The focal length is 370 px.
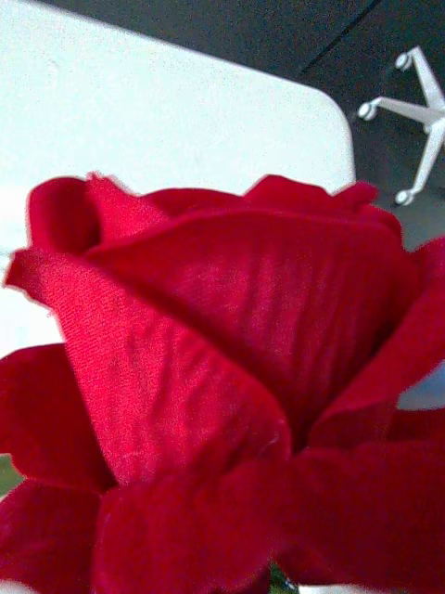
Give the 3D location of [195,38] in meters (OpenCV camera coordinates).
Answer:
(-0.080, -0.915, 1.269)

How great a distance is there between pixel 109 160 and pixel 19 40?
0.336ft

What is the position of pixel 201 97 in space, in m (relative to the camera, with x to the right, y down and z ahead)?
(-0.015, -0.185, 0.334)

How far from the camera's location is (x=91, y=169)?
28.4 centimetres

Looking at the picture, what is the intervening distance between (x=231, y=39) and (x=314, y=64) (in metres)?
0.377

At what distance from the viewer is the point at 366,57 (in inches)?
63.64

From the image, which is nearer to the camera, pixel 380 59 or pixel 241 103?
pixel 241 103

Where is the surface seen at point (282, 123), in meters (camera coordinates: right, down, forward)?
(0.067, -0.181, 0.376)

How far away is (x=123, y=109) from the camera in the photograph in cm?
29.9

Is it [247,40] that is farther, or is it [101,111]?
[247,40]

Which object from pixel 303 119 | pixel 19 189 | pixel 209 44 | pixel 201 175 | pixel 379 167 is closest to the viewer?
pixel 19 189

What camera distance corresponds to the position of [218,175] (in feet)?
1.104

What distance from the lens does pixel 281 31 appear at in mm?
1442

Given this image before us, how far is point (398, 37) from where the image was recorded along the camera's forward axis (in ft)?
5.652

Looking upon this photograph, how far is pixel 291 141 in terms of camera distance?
38.0 centimetres

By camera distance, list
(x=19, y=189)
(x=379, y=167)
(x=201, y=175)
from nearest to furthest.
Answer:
(x=19, y=189), (x=201, y=175), (x=379, y=167)

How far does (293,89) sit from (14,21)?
0.261 m

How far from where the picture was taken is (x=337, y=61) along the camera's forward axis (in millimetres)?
1534

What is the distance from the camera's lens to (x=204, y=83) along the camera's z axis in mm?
337

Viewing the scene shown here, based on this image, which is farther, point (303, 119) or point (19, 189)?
point (303, 119)

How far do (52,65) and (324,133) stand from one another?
0.905 feet

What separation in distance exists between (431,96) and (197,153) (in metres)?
1.749
